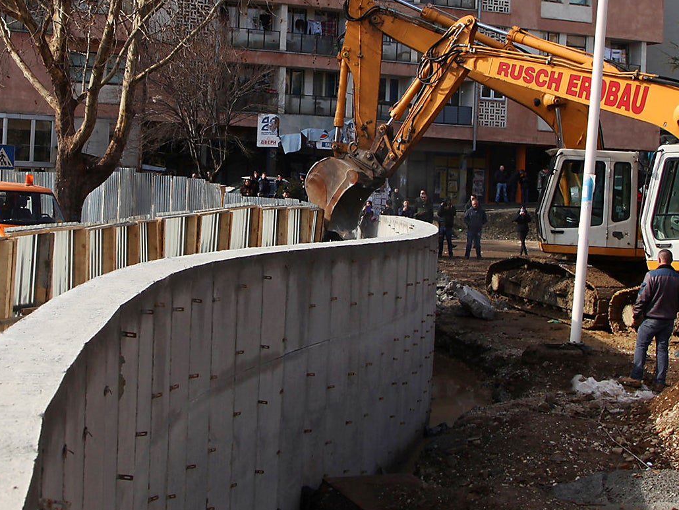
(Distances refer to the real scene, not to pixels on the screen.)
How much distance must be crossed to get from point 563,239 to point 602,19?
5020 mm

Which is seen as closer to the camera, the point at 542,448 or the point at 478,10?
the point at 542,448

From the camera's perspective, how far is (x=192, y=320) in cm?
561

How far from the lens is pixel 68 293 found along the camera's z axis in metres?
4.75

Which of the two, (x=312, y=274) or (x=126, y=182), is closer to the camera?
(x=312, y=274)

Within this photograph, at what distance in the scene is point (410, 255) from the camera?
11343 mm

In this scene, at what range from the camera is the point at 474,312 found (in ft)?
60.6

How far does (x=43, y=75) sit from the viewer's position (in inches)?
1591

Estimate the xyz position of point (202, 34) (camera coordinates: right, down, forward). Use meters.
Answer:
(-3.83, -6.14, 29.45)

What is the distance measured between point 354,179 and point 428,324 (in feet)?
16.5

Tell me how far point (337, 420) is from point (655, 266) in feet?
28.0

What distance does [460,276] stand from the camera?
24.7 m

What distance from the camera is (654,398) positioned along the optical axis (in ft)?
35.6

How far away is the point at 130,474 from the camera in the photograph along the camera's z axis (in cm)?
443

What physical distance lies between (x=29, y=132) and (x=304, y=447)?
125 feet

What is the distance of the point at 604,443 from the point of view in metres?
9.47

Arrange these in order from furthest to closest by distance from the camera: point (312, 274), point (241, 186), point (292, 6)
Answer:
1. point (292, 6)
2. point (241, 186)
3. point (312, 274)

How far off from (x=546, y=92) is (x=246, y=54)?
2920cm

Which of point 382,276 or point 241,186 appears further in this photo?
point 241,186

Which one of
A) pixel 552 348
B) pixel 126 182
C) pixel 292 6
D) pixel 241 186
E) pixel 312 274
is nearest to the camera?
pixel 312 274

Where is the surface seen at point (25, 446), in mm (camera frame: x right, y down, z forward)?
(-761, 464, 2595)

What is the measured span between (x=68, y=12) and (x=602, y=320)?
32.7 ft

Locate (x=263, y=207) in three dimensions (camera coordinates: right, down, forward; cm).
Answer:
(-86, -54, 1204)
